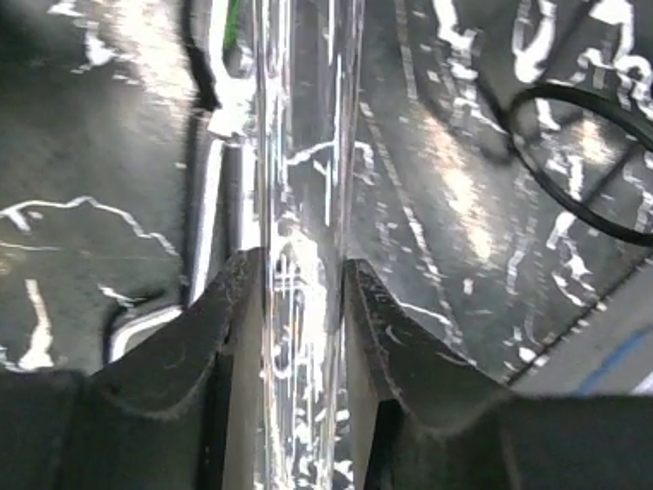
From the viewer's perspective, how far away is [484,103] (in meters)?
0.26

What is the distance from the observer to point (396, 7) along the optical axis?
0.710 feet

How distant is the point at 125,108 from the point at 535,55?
16.5 cm

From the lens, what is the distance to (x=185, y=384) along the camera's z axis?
7.8 cm

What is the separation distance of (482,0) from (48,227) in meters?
0.17

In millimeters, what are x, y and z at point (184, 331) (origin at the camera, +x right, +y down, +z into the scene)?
(-20, 12, 97)

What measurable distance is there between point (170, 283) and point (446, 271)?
0.13 m

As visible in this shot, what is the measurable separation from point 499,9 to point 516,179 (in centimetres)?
8.2

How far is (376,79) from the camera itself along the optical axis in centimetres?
22.7

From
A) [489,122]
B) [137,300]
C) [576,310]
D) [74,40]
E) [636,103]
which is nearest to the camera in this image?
[74,40]

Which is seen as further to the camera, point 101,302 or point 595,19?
point 595,19

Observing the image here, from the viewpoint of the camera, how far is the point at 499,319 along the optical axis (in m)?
0.35

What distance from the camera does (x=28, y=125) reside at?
0.17 meters

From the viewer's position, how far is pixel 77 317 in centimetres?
21.2

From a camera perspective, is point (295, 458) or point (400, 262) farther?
point (400, 262)

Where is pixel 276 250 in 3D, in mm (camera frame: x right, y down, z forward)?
(-11, 1, 147)

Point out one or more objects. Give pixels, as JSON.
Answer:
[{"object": "glass test tube", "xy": [300, 76]}]

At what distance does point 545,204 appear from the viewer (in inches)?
12.52
